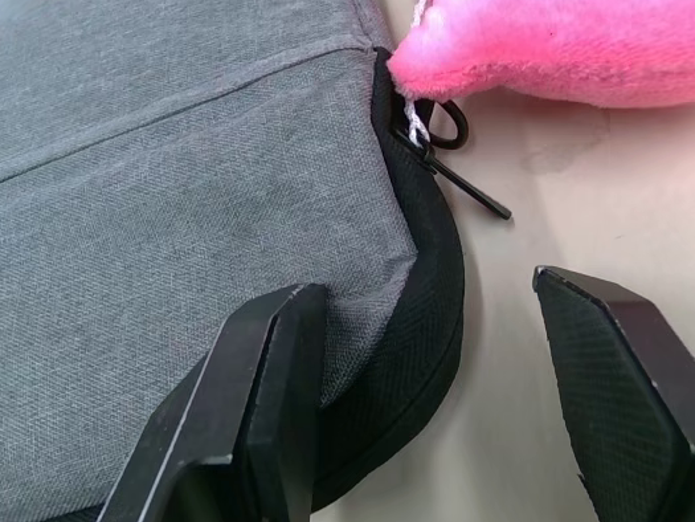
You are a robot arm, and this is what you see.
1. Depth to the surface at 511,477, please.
I'd estimate 10 cm.
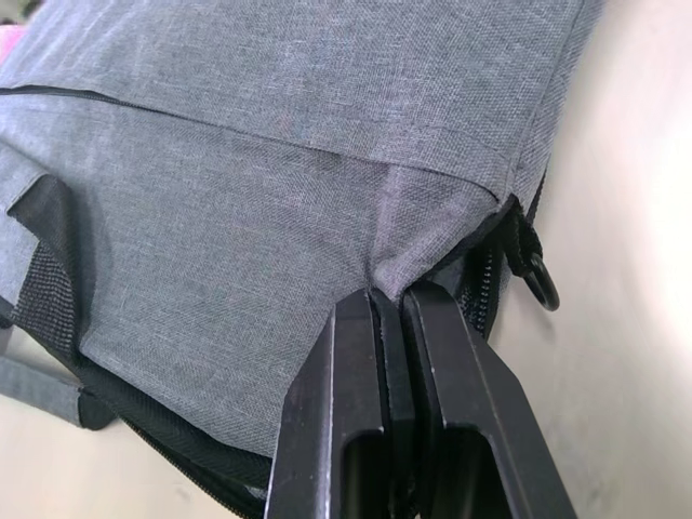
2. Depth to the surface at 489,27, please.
I'd estimate 10 cm.
